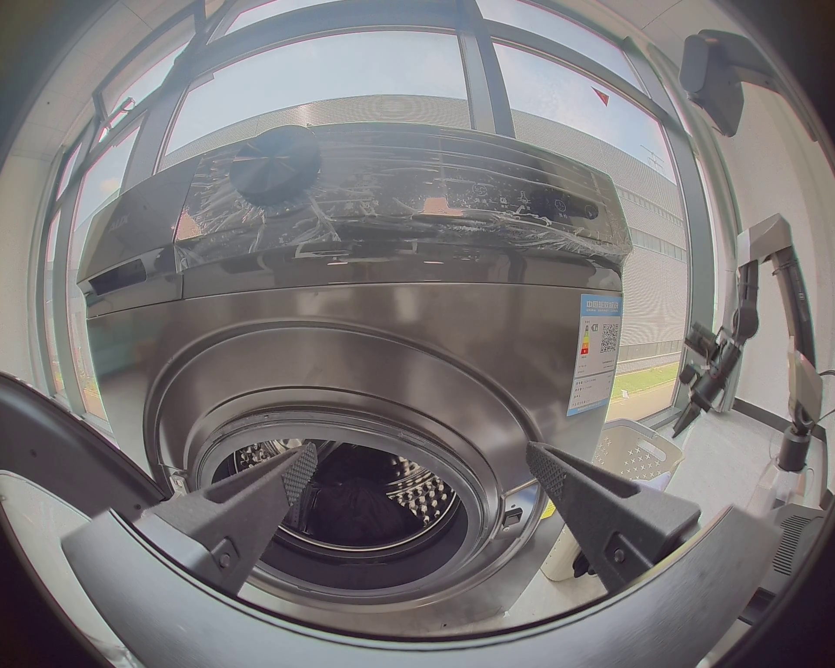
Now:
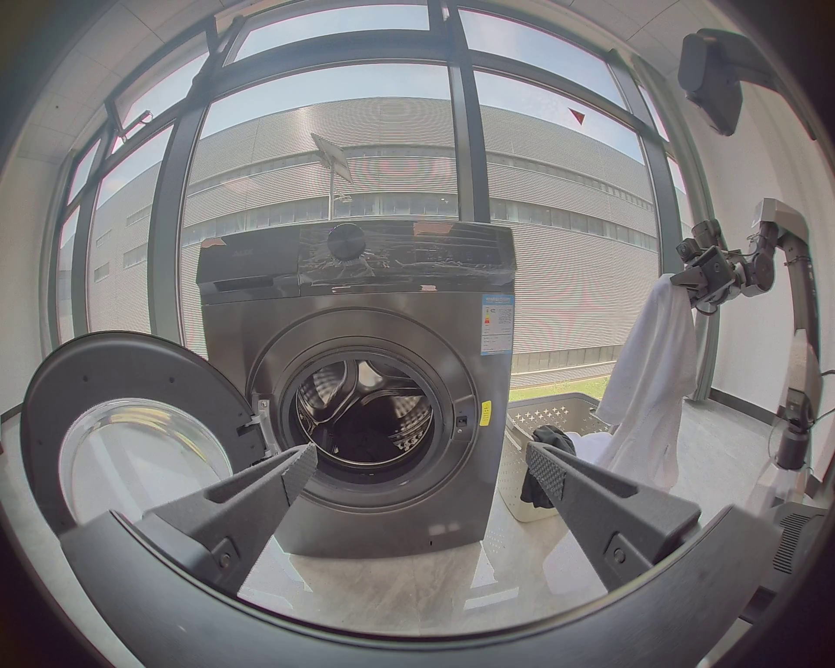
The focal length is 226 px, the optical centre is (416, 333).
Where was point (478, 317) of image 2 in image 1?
[571, 341]
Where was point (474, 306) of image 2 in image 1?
[567, 317]
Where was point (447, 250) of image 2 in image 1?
[516, 189]
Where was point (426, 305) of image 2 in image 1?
[471, 317]
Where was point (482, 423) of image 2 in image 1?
[544, 515]
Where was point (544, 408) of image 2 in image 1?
hidden
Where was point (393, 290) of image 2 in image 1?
[388, 278]
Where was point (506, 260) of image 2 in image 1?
[618, 230]
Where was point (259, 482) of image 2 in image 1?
on the gripper
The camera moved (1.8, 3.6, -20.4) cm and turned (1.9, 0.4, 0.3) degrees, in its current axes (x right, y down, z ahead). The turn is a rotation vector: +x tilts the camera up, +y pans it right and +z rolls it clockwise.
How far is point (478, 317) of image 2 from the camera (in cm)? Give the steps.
In image 1: (571, 341)
Lens distortion: too large to triangulate
Estimated depth ≈ 35.6 cm
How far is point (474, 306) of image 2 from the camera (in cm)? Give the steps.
In image 1: (567, 317)
Lens distortion: too large to triangulate
Estimated depth ≈ 35.2 cm
